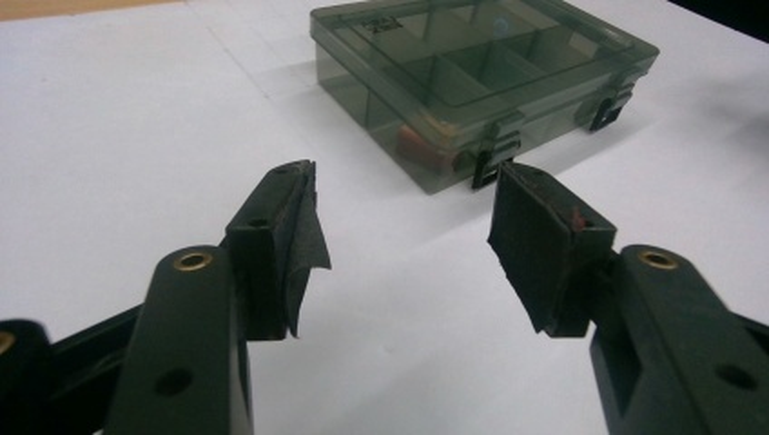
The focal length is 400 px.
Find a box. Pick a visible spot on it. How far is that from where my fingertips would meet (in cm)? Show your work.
Where the fingertips would meet: at (402, 200), depth ≈ 10.8 cm
Box: at (465, 77), depth ≈ 22.0 cm
Forward = object depth − fingertip depth = 22.0 − 10.8 = 11.2 cm
Right of the fingertips ≈ 4.0 cm
Down from the fingertips ≈ -7.4 cm
Straight-line distance = √(forward² + right² + down²) = √(11.2² + 4.0² + (-7.4)²) = 14.0 cm
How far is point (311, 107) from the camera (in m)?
0.254
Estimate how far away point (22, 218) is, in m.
0.174
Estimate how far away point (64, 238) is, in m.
0.171
